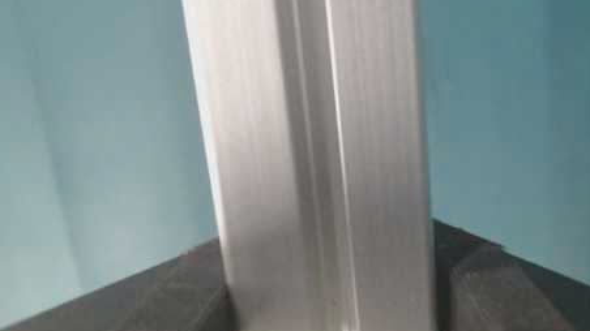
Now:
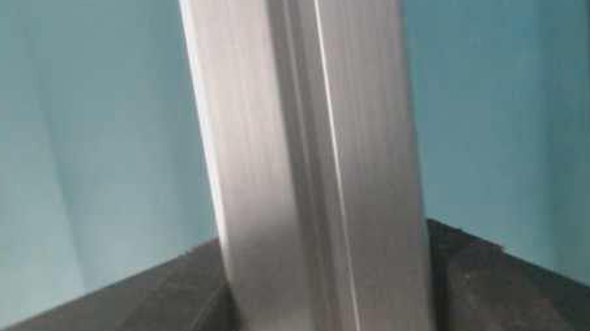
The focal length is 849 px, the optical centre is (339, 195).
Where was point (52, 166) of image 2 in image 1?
[47, 153]
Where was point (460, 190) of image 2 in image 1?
[507, 189]
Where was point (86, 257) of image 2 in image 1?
[85, 254]
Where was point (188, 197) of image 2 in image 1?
[199, 190]
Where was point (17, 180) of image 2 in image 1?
[7, 168]
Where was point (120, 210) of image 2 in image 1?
[123, 203]
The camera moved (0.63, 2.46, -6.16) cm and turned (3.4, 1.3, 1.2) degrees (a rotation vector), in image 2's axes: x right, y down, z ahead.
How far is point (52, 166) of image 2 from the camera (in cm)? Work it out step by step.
Same point in image 1: (47, 153)
Lens distortion: small
With the camera's turn undone = (47, 153) rotated by (-3.4, -1.3, -1.2) degrees = (25, 210)
Disparity in y = 210 − 166 = 44 px
Pixels from centre = 210 − 195 = 15 px
Depth = (focal length × move down − pixels from centre × move ahead) ÷ disparity = (849 × 2.46 − 15 × (-6.16)) ÷ 44 = (2088.54 − (-92.4)) ÷ 44 = 2180.94 ÷ 44 = 49.6 cm
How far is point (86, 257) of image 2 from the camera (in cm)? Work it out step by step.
Same point in image 1: (85, 254)
Lens distortion: small
With the camera's turn undone = (85, 254) rotated by (-3.4, -1.3, -1.2) degrees = (64, 311)
Disparity in y = 311 − 257 = 54 px
Pixels from centre = 311 − 195 = 116 px
Depth = (focal length × move down − pixels from centre × move ahead) ÷ disparity = (849 × 2.46 − 116 × (-6.16)) ÷ 54 = (2088.54 − (-714.56)) ÷ 54 = 2803.1 ÷ 54 = 51.9 cm
